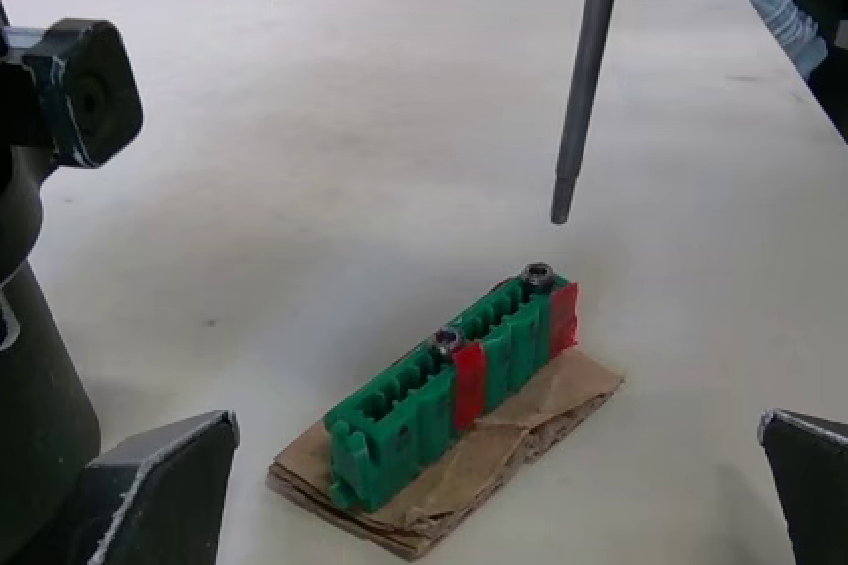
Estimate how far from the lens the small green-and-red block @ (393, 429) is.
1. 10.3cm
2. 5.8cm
1. 10.3cm
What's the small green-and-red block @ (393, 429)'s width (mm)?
14mm
